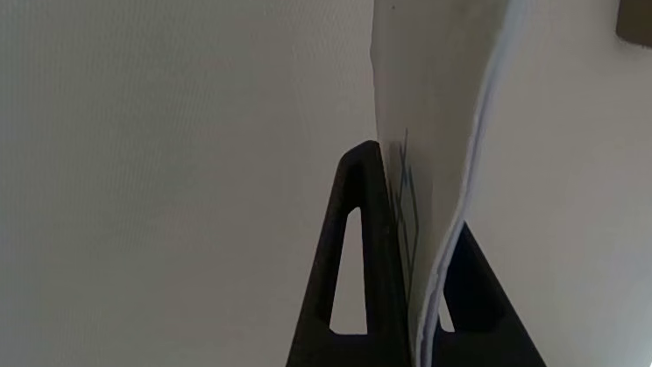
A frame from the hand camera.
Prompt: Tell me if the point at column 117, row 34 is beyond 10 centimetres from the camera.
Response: yes

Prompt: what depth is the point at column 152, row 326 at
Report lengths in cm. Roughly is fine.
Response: 24 centimetres

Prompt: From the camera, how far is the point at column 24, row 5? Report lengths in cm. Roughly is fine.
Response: 15 centimetres

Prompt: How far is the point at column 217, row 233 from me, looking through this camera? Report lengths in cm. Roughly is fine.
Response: 22 centimetres

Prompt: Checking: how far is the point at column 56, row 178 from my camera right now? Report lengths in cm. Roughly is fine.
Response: 18 centimetres

